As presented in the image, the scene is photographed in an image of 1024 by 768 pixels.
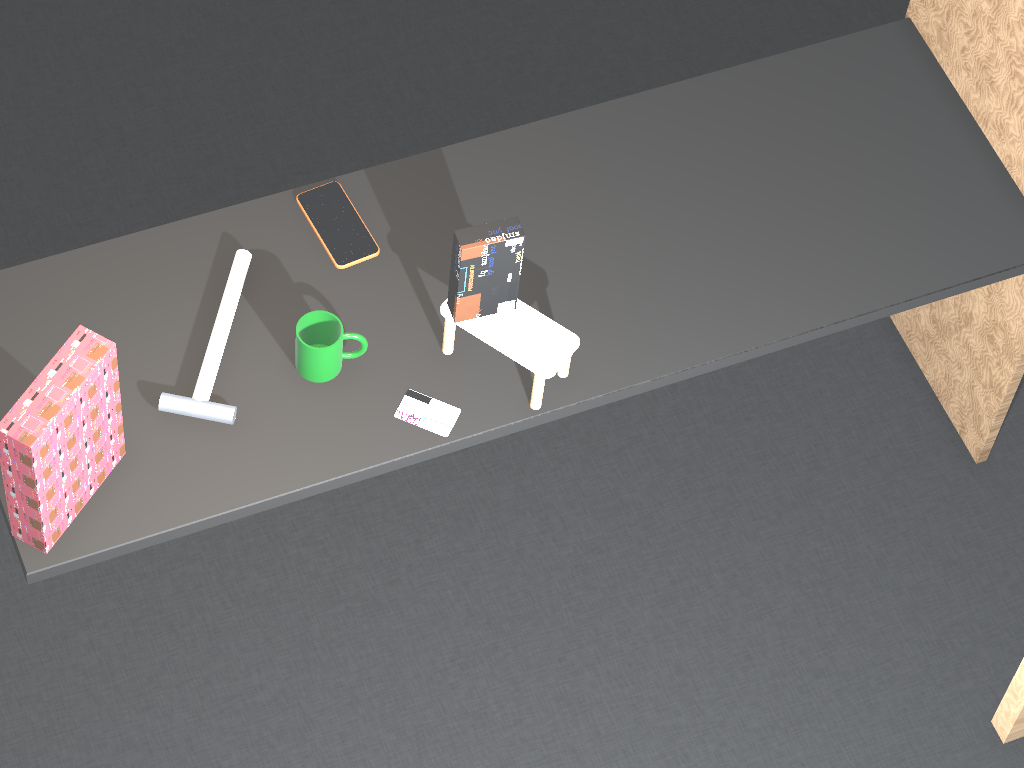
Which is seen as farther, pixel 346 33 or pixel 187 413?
pixel 346 33

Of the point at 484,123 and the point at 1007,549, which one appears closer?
the point at 1007,549

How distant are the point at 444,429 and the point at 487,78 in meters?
1.345

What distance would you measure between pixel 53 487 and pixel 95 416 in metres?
0.113

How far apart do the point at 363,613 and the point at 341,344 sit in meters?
0.687

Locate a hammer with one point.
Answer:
(213, 355)

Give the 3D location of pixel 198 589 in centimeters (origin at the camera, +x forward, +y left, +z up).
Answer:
(436.3, 52.1, -34.2)

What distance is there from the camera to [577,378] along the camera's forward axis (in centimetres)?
391.4

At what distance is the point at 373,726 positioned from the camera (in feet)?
13.937

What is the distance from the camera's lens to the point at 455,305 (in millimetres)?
3800

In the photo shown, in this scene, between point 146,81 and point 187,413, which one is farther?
point 146,81

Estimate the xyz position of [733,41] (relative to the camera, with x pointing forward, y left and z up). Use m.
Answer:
(5.120, -0.432, 0.669)

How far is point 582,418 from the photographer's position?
181.41 inches

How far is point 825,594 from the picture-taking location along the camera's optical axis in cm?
444.8

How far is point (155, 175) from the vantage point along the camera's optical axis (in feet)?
15.854

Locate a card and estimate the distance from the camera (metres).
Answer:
[427,413], 3.859 metres

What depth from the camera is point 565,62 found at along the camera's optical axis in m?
5.058

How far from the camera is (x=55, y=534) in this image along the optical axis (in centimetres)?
367.6

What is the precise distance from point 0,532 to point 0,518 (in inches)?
1.07
